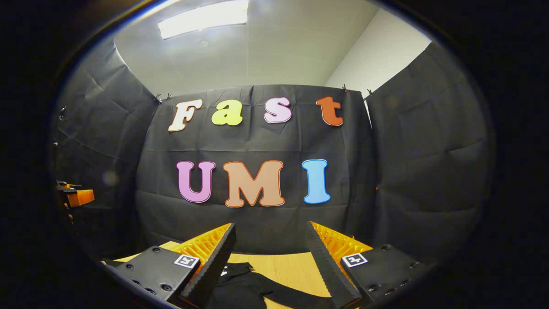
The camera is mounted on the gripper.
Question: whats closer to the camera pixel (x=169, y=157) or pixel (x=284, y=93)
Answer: Pixel (x=169, y=157)

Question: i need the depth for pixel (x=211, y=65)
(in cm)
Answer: ~177.3 cm

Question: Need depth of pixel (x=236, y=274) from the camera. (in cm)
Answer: ~42.7 cm

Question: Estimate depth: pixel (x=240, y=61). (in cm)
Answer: ~183.6 cm

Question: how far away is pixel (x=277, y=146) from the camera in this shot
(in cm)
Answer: ~92.4 cm

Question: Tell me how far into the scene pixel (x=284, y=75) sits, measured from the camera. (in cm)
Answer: ~225.0 cm

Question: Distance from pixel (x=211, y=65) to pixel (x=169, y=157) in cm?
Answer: ~182.4 cm

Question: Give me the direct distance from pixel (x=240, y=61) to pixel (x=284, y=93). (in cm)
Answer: ~142.5 cm

